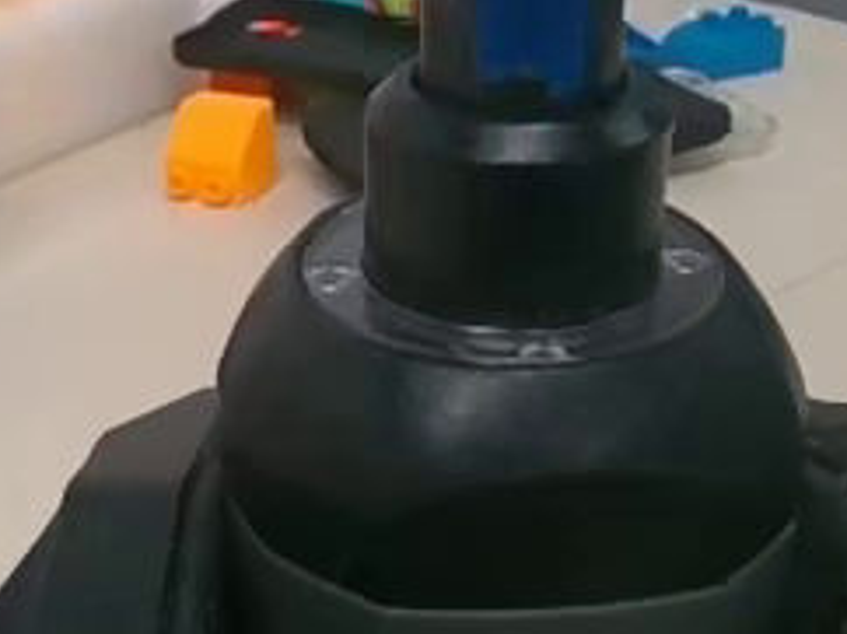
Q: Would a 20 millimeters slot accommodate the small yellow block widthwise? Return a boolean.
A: false
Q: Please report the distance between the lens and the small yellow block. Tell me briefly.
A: It's roughly 506 millimeters from the lens.
